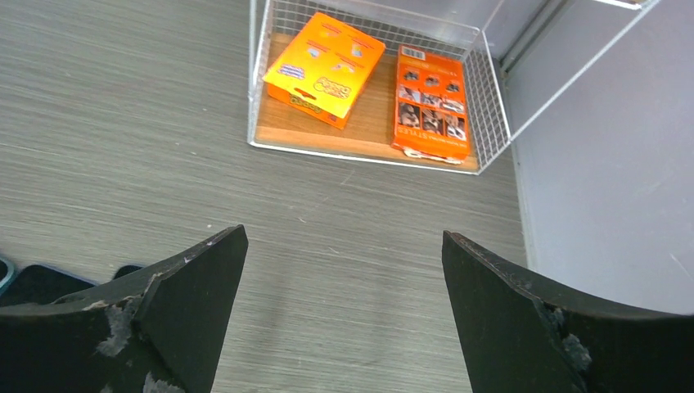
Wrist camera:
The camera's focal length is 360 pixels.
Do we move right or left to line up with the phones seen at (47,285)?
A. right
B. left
B
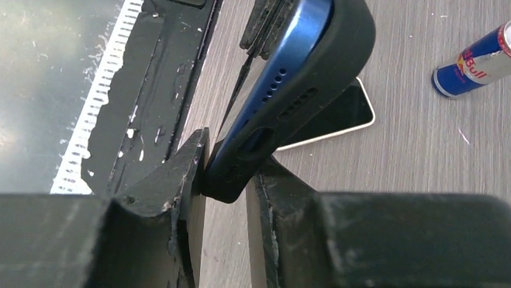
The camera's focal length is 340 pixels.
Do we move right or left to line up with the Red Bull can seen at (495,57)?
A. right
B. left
A
